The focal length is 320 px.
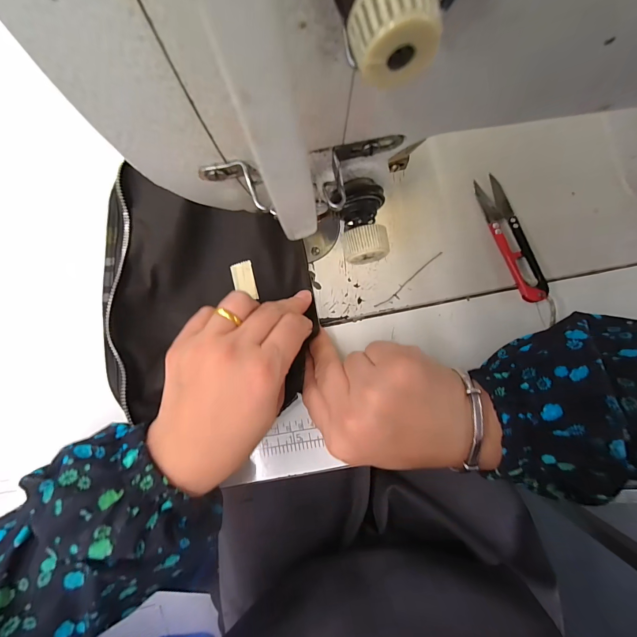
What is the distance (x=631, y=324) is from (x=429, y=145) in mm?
203

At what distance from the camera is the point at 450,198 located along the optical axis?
0.266m

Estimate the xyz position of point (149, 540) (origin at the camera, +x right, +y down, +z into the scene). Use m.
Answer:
(-0.095, 0.124, 0.180)

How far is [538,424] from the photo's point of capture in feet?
0.578

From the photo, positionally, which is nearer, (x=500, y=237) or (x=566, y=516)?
(x=500, y=237)

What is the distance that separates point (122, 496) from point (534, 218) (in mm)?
349

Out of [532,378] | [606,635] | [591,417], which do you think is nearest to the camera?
[591,417]

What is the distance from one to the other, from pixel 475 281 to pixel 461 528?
0.296m

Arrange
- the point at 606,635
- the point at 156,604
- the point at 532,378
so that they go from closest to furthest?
the point at 532,378, the point at 156,604, the point at 606,635

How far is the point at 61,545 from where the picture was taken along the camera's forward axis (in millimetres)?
168

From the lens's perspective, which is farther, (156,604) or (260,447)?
(156,604)

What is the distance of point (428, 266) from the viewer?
0.261m

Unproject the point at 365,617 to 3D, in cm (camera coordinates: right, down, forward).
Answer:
(3.6, 23.3, 25.0)

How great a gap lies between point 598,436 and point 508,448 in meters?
0.042

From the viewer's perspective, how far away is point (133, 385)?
239 mm

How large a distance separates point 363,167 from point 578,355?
159mm

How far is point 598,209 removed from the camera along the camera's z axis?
255mm

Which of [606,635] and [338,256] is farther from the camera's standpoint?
[606,635]

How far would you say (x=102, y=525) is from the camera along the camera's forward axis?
6.77 inches

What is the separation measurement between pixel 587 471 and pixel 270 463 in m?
0.205

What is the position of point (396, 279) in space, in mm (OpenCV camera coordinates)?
(64, -32, 263)

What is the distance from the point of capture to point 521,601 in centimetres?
22.0

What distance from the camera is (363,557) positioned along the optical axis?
0.994 feet
